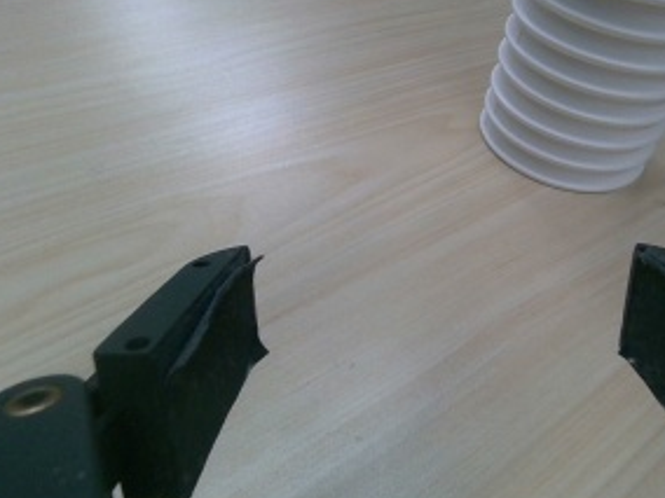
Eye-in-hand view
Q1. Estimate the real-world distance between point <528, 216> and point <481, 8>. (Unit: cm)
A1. 23 cm.

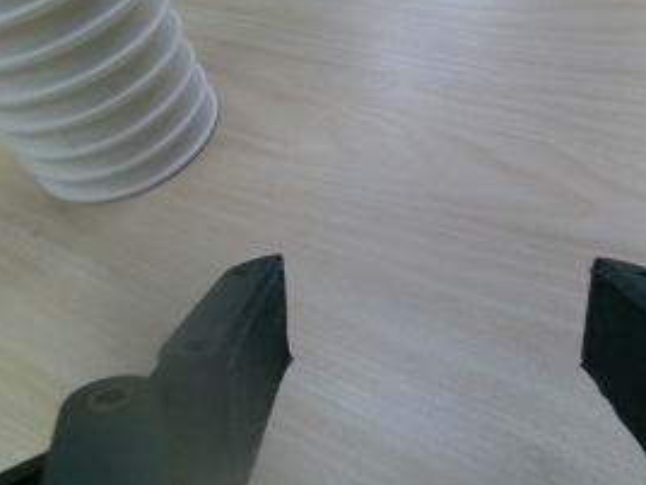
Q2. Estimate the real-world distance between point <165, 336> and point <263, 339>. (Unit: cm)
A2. 10 cm.

